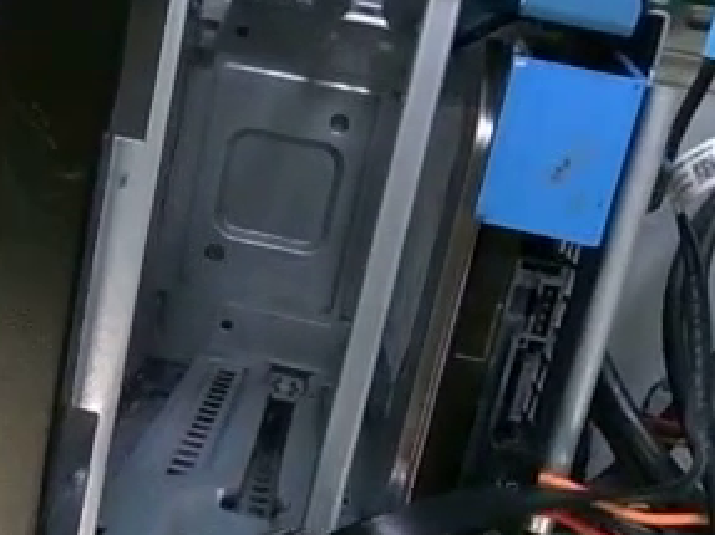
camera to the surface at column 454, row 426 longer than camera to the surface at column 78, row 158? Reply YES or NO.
YES.
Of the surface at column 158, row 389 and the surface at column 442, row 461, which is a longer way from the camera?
surface at column 158, row 389
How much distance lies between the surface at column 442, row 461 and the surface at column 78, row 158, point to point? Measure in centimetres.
8.1
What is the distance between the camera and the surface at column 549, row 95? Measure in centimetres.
16.0
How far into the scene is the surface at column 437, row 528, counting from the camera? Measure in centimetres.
16.0
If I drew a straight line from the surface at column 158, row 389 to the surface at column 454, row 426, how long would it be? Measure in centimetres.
14.4
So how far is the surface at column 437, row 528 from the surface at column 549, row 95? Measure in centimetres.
7.1
